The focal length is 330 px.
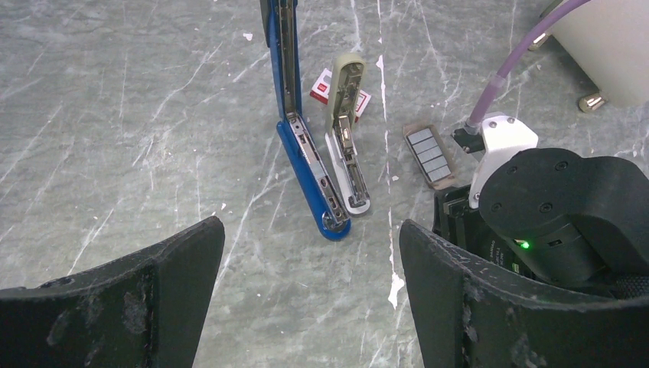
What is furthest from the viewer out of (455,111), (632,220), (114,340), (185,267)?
(455,111)

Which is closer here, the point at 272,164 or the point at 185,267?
the point at 185,267

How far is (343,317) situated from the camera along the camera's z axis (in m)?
0.354

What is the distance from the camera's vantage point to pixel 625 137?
0.504 m

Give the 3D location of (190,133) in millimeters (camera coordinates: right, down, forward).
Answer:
(-151, -60, 375)

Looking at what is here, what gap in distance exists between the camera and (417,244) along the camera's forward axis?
12.1 centimetres

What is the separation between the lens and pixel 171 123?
37.3 cm

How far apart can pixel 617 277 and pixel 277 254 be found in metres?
0.278

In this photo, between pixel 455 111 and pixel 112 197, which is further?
pixel 455 111

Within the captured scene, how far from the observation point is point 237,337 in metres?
0.329

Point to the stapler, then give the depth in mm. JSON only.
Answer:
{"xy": [300, 146], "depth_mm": 365}

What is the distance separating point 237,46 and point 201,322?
1.230ft

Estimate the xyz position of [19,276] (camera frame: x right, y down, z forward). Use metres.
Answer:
(-0.286, 0.085, 0.307)

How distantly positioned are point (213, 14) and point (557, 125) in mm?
509

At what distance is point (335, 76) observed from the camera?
31.5 cm

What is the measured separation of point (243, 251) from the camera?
1.155 feet

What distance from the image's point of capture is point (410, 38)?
1.549 ft

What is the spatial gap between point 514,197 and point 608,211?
0.043m
